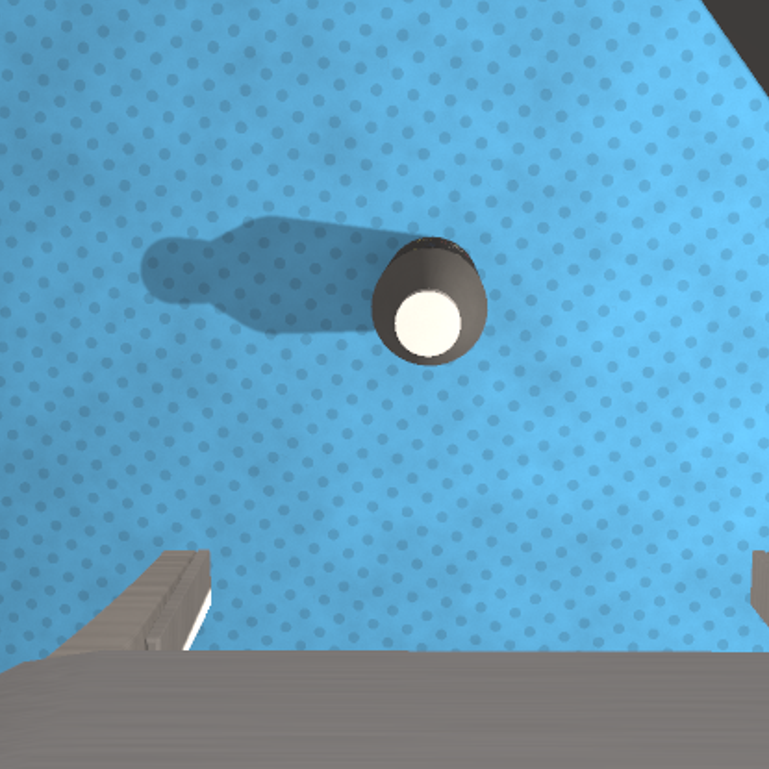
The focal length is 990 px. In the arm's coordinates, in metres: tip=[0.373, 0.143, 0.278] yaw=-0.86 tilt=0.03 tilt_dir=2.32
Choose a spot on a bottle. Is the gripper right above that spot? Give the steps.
Bottle: pixel (430, 308)
Spot straight below the gripper: (454, 317)
Offset right in the picture: about -0.011 m
Offset up in the picture: about 0.004 m
Picture right, in the arm's axes = (cos(yaw), sin(yaw)) = (cos(-0.86), sin(-0.86)) = (0.652, -0.758)
Picture up, in the arm's axes = (-sin(yaw), cos(yaw)) = (0.758, 0.652)
Move = offset right * picture right + offset up * picture up = -0.011 * (0.652, -0.758) + 0.004 * (0.758, 0.652) = (-0.004, 0.011) m
Goal = tip + move = (0.373, 0.143) + (-0.004, 0.011) = (0.369, 0.154) m
Distance to move = sqrt((-0.004)^2 + 0.011^2) = 0.012 m
Lined up (within 0.02 m)? 0.012 < 0.02, so yes
